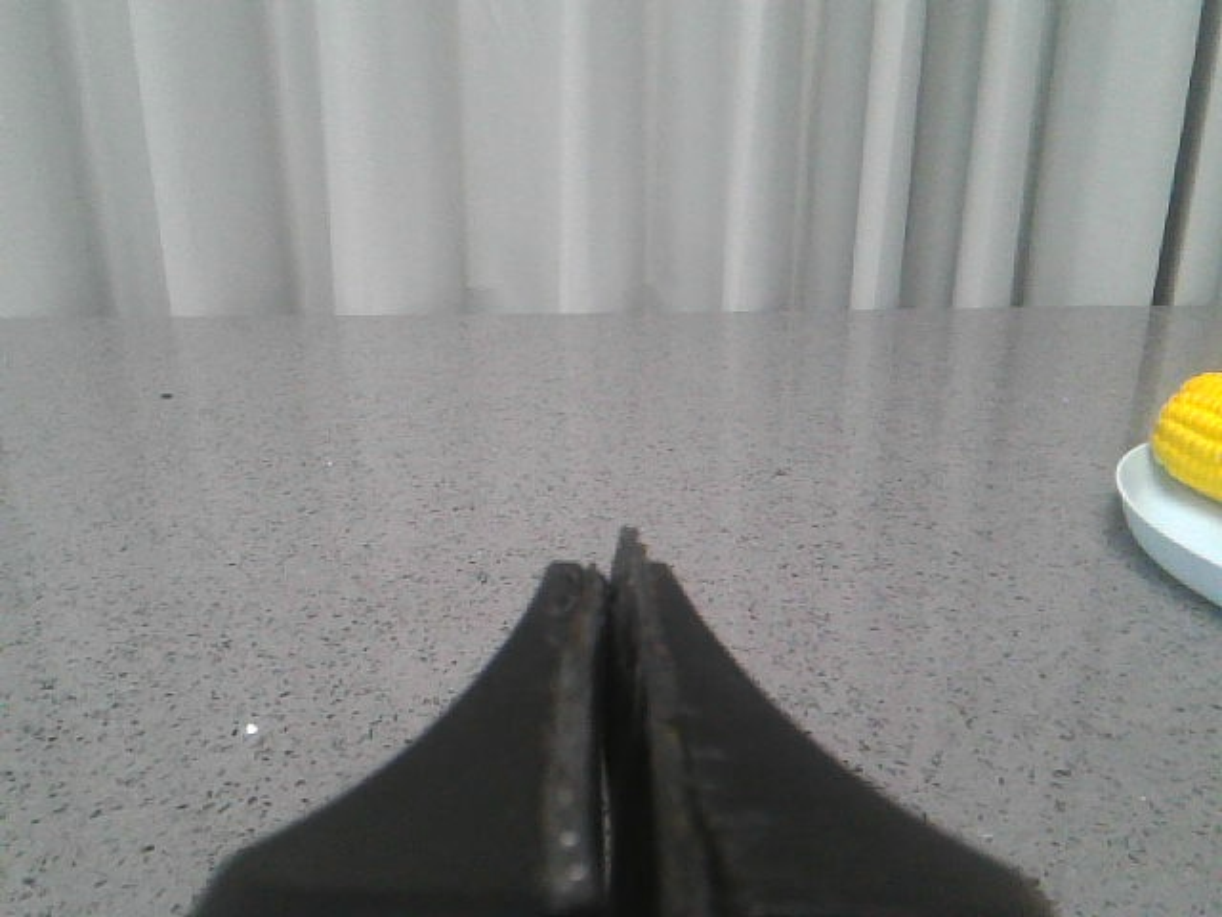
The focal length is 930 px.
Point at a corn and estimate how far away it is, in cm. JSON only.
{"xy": [1186, 440], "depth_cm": 37.8}
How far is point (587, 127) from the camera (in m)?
0.704
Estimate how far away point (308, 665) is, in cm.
28.8
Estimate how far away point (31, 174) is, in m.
0.717
